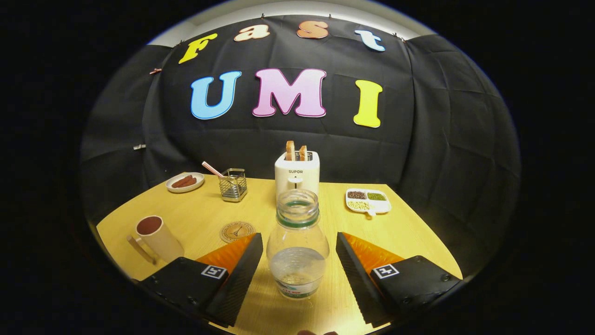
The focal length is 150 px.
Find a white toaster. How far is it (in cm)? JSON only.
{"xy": [296, 172], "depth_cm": 36.7}
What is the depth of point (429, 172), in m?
0.618
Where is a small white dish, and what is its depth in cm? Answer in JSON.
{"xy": [176, 190], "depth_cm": 48.1}
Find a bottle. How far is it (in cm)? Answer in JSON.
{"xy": [298, 243], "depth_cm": 11.4}
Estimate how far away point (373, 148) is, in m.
0.689
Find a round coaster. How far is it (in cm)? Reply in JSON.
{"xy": [238, 229], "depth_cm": 30.5}
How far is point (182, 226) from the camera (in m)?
0.282
